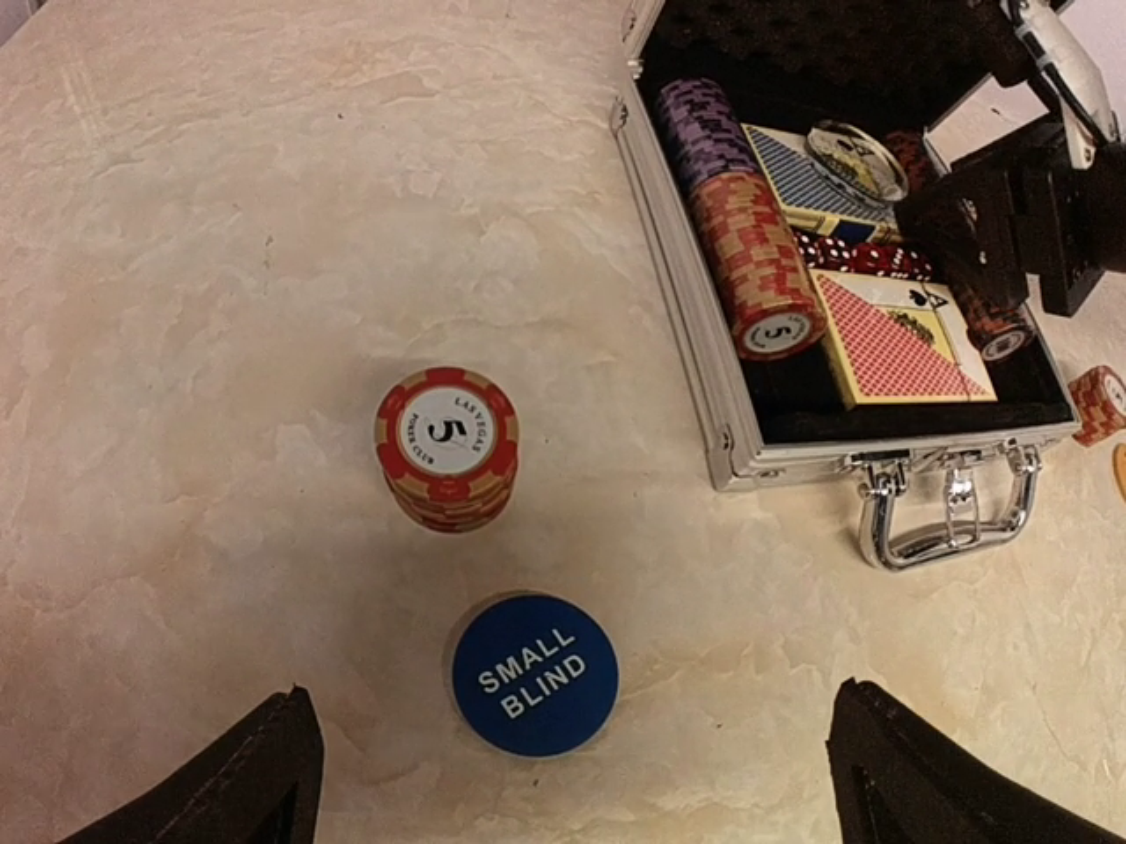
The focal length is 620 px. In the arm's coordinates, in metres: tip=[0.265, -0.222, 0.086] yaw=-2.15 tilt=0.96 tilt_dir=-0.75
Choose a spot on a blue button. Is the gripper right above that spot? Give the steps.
Blue button: at (533, 658)
Where the gripper would land: (510, 728)
Error right in the picture ≈ 0.007 m
Error up in the picture ≈ 0.021 m
Picture right, in the arm's axes = (cos(yaw), sin(yaw)) = (cos(-2.15), sin(-2.15)) = (-0.547, -0.837)
Picture up, in the arm's axes = (-sin(yaw), cos(yaw)) = (0.837, -0.547)
Move = error right × picture right + error up × picture up = 0.007 × (-0.547, -0.837) + 0.021 × (0.837, -0.547) = (0.014, -0.017) m
New position = tip + move = (0.265, -0.222) + (0.014, -0.017) = (0.279, -0.239) m
Length of the move = √(0.014² + (-0.017)²) = 0.022 m
Lined up (within 0.02 m)? 0.022 ≥ 0.02, so no
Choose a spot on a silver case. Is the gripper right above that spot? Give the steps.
Silver case: at (741, 461)
Where the gripper would land: (510, 728)
Error right in the picture ≈ 0.070 m
Error up in the picture ≈ 0.079 m
Picture right, in the arm's axes = (cos(yaw), sin(yaw)) = (cos(-2.15), sin(-2.15)) = (-0.547, -0.837)
Picture up, in the arm's axes = (-sin(yaw), cos(yaw)) = (0.837, -0.547)
Move = error right × picture right + error up × picture up = 0.070 × (-0.547, -0.837) + 0.079 × (0.837, -0.547) = (0.028, -0.102) m
New position = tip + move = (0.265, -0.222) + (0.028, -0.102) = (0.293, -0.324) m
Length of the move = √(0.028² + (-0.102)²) = 0.106 m
Lined up (within 0.02 m)? 0.106 ≥ 0.02, so no
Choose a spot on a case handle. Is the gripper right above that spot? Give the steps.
Case handle: at (959, 535)
Where the gripper would land: (510, 728)
Error right in the picture ≈ 0.175 m
Error up in the picture ≈ 0.056 m
Picture right, in the arm's axes = (cos(yaw), sin(yaw)) = (cos(-2.15), sin(-2.15)) = (-0.547, -0.837)
Picture up, in the arm's axes = (-sin(yaw), cos(yaw)) = (0.837, -0.547)
Move = error right × picture right + error up × picture up = 0.175 × (-0.547, -0.837) + 0.056 × (0.837, -0.547) = (-0.049, -0.177) m
New position = tip + move = (0.265, -0.222) + (-0.049, -0.177) = (0.216, -0.399) m
Length of the move = √((-0.049)² + (-0.177)²) = 0.184 m
Lined up (within 0.02 m)? 0.184 ≥ 0.02, so no
